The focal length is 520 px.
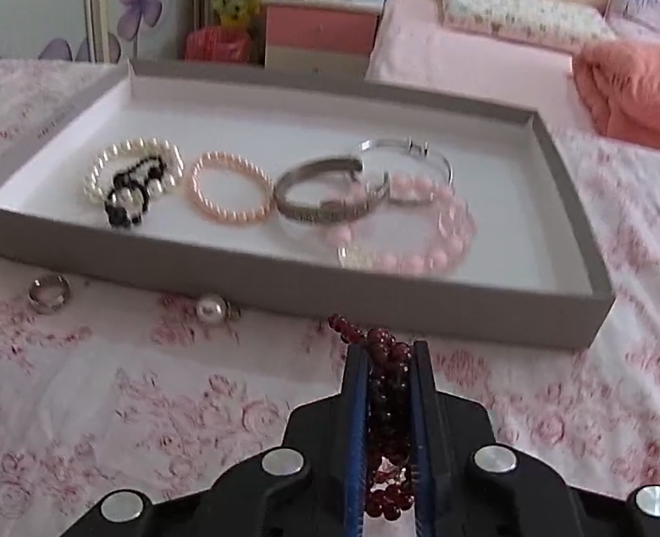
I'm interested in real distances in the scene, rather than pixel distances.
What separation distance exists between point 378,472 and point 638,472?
13.3 centimetres

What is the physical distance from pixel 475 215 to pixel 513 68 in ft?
4.318

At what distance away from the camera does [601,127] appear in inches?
44.57

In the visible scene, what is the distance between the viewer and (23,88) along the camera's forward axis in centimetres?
41.4

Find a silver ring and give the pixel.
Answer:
(51, 293)

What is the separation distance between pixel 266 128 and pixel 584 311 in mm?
248

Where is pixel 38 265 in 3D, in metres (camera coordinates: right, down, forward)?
(-0.152, 0.001, 0.243)

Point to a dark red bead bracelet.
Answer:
(387,403)

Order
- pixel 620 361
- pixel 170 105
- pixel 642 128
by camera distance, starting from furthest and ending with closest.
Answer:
pixel 642 128 → pixel 170 105 → pixel 620 361

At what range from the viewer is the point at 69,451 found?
171 millimetres

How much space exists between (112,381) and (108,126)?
228 mm

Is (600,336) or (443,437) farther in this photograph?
(600,336)

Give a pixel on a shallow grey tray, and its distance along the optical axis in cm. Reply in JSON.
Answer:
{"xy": [271, 284], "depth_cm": 21.9}

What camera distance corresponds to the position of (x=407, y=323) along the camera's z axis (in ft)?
0.731

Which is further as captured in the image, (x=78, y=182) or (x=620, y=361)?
(x=78, y=182)

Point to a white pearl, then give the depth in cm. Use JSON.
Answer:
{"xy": [212, 310], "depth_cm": 22.4}

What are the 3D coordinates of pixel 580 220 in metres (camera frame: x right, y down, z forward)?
(0.132, -0.024, 0.254)

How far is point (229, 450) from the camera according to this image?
180mm

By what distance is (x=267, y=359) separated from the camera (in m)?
0.214

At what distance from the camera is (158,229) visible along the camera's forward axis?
0.271 m

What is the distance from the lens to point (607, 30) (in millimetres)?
1584
